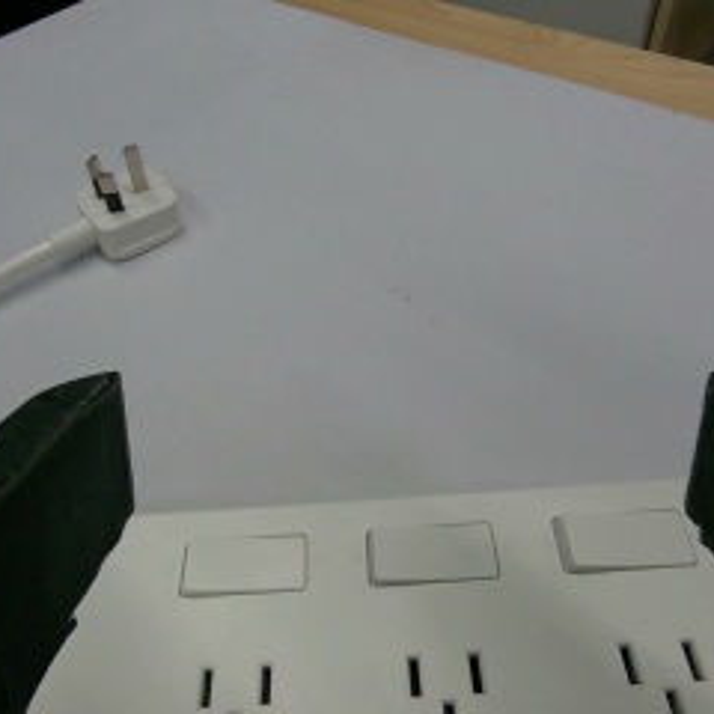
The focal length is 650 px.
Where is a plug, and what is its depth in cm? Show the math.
Location: (129, 212)
Endpoints: (89, 220), (162, 181)
Apparent size = sqrt((162 - 89)^2 + (220 - 181)^2) = 83 px
True size ≈ 3.5 cm
Distance from the camera = focal length * true size / apparent size = 650 * 3.5 / 83 = 27.4 cm
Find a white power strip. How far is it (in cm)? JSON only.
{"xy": [417, 608], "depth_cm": 14.2}
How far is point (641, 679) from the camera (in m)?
0.129
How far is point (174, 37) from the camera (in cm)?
40.9
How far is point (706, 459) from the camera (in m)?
0.090
